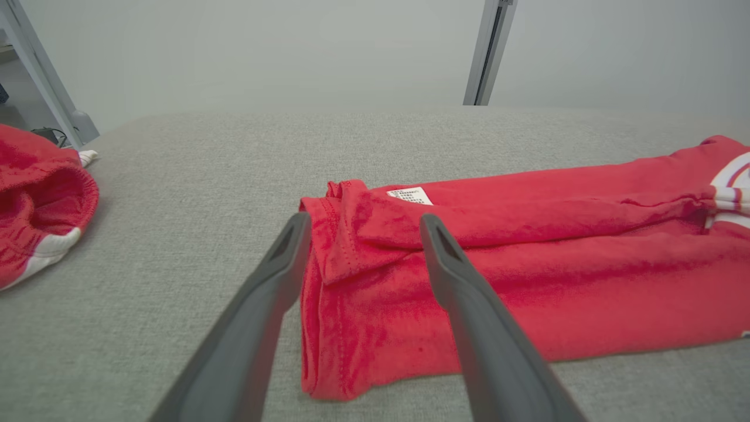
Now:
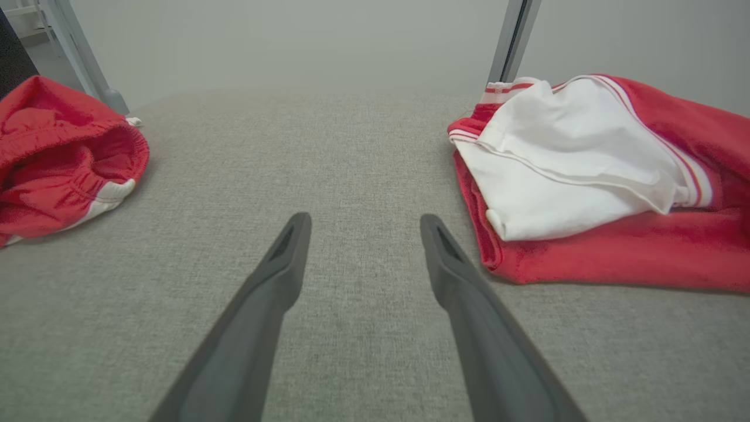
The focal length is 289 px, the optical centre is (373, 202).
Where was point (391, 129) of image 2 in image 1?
[364, 155]
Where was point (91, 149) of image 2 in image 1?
[31, 195]
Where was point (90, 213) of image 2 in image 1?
[28, 271]
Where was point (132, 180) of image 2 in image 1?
[77, 229]
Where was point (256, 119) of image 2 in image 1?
[222, 147]
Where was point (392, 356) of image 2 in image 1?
out of view
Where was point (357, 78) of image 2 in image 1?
[334, 93]
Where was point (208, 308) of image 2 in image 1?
[153, 384]
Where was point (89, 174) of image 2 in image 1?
[25, 228]
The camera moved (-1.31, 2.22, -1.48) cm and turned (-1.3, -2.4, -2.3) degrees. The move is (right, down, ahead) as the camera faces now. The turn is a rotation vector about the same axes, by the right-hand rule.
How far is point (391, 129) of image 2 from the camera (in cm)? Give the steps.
Same point in image 1: (364, 155)
Lens distortion: small
Without the rotation = (364, 155) rotated by (1.3, 2.4, 2.3) degrees = (378, 148)
Parallax in y = 148 - 129 = 19 px
Pixels from centre = 148 - 202 = -54 px
Depth = (focal length × move down - pixels from centre × move ahead) / parallax = (289 × 2.22 - (-54) × (-1.48)) / 19 = (641.58 - 79.92) / 19 = 561.66 / 19 = 29.6 cm
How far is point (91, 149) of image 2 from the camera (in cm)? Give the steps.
Same point in image 1: (31, 195)
Lens distortion: too large to triangulate
Estimated depth ≈ 21.6 cm
